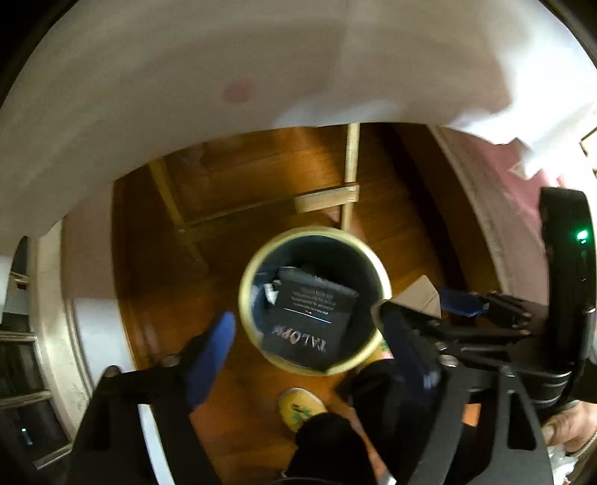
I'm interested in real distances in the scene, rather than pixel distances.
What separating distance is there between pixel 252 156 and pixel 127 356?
71.3cm

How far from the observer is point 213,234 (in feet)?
1.586

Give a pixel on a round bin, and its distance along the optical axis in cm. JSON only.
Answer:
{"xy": [247, 299], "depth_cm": 34.5}

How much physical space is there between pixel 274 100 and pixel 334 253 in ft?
1.202

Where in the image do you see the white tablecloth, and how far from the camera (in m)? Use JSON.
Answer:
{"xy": [187, 93], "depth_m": 0.072}

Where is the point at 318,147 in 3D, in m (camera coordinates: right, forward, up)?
(0.036, 0.723, 0.368)

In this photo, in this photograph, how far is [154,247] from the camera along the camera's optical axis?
583 mm

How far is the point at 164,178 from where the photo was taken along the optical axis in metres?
0.370

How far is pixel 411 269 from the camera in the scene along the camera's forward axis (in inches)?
25.63

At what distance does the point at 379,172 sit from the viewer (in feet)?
2.358

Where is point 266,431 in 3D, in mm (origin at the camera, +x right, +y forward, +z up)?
(-117, 508, -494)

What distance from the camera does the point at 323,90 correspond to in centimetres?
9.5

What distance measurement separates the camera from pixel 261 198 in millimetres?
657

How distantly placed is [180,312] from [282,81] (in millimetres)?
627

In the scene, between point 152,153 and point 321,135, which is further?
point 321,135

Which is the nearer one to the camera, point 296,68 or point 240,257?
point 296,68

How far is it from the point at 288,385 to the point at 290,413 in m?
0.083

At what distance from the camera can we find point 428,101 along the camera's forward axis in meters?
0.110
